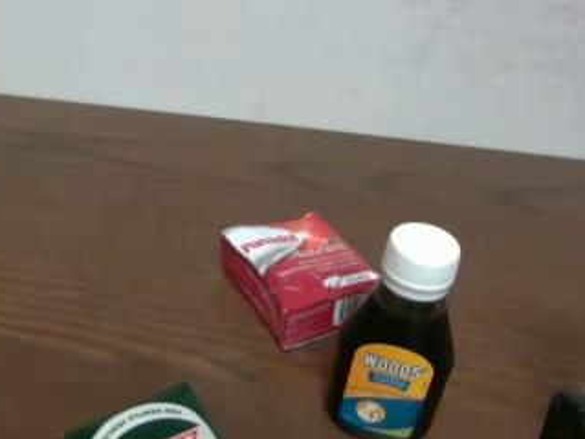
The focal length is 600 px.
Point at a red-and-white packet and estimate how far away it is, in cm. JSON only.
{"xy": [303, 278], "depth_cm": 34.4}
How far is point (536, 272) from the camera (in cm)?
42.5
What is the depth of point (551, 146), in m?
0.59
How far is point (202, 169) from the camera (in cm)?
52.3
